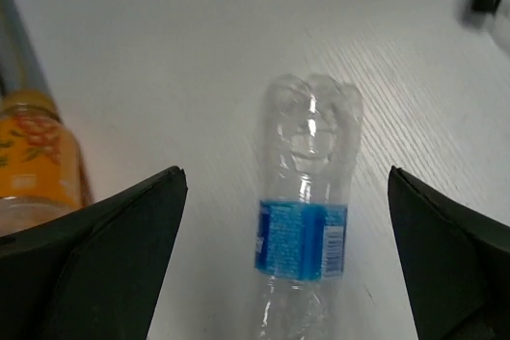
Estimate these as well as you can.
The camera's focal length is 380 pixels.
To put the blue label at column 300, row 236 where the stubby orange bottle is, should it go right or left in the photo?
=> left
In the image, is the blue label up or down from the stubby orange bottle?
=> down
